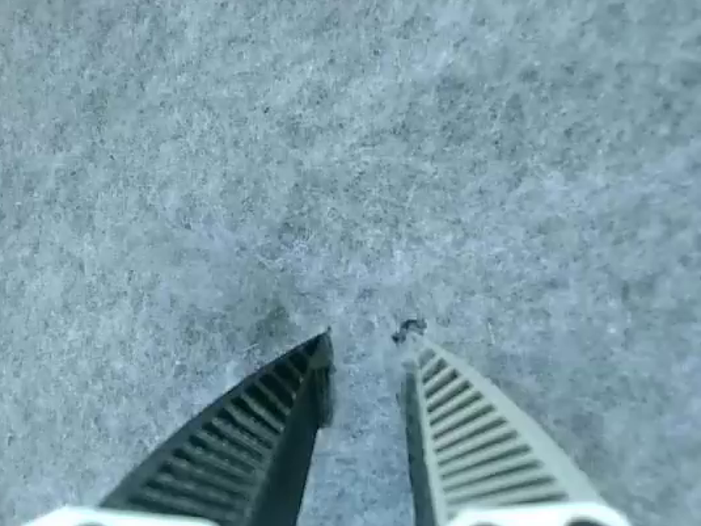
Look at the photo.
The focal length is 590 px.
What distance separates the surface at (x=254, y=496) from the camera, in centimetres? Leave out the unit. 9.0
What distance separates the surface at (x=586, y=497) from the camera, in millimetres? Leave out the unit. 83
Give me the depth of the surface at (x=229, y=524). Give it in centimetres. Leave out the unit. 8.4
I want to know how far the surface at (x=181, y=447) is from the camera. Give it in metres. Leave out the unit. 0.097
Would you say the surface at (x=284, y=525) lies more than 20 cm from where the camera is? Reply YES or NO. NO.
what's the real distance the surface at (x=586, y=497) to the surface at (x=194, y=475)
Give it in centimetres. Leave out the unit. 5.8
